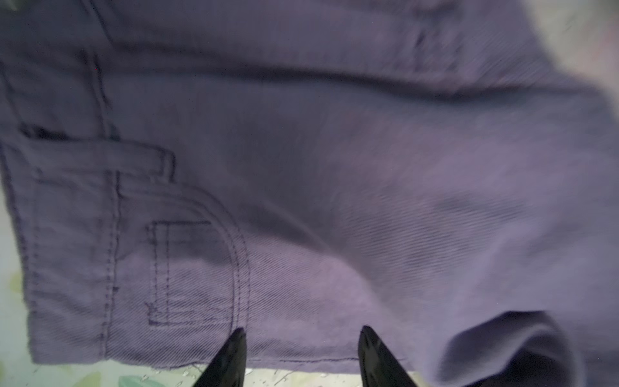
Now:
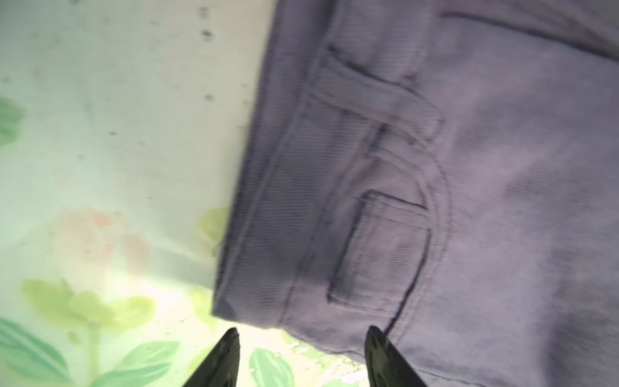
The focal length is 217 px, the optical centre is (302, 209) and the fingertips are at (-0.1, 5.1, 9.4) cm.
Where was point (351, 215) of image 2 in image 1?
[140, 247]
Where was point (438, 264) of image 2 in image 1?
[248, 267]
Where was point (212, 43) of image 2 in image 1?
out of view
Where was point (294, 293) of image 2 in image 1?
[108, 327]
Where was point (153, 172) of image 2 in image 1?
out of view
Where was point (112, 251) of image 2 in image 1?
out of view
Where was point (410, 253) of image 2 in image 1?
[217, 264]
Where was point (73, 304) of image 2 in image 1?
out of view
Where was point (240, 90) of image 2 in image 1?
out of view
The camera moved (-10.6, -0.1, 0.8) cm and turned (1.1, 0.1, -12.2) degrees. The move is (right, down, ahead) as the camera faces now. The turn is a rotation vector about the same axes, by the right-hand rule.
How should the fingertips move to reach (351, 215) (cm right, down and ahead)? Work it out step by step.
Match in image 1: (140, 247)
Lens distortion: small
Without the rotation = (140, 247) rotated by (-1.1, -0.1, 12.2) degrees = (134, 216)
Parallax in x = 134 − 351 = -217 px
Pixels from centre = 134 − 302 = -168 px
Depth = (focal length × move right − pixels from centre × move ahead) / parallax = (217 × (-10.6) − (-168) × 0.8) / (-217) = (-2300.2 − (-134.4)) / (-217) = -2165.8 / (-217) = 10.0 cm
Right of the camera = (x − centre x) × depth / focal length = (351 − 302) × 10.0 / 217 = 2.3 cm
Down from the camera = (y − centre y) × depth / focal length = (215 − 209) × 10.0 / 217 = 0.3 cm
Offset = (right, down, depth) − fingertips = (2.3, 0.3, 10.0) − (-0.1, 5.1, 9.4) = (2.4, -4.8, 0.6) cm
Between the fingers? no
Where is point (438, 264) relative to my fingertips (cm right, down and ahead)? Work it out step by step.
Match in image 1: (248, 267)
Lens distortion: small
Without the rotation = (248, 267) rotated by (-1.1, -0.1, 12.2) degrees = (236, 259)
Parallax in x = 236 − 438 = -202 px
Pixels from centre = 236 − 302 = -66 px
Depth = (focal length × move right − pixels from centre × move ahead) / parallax = (217 × (-10.6) − (-66) × 0.8) / (-202) = (-2300.2 − (-52.8)) / (-202) = -2247.4 / (-202) = 11.1 cm
Right of the camera ≈ 7.0 cm
Down from the camera ≈ 2.6 cm
Offset = (right, down, depth) − fingertips = (7.0, 2.6, 11.1) − (-0.1, 5.1, 9.4) = (7.1, -2.5, 1.7) cm
Between the fingers? no
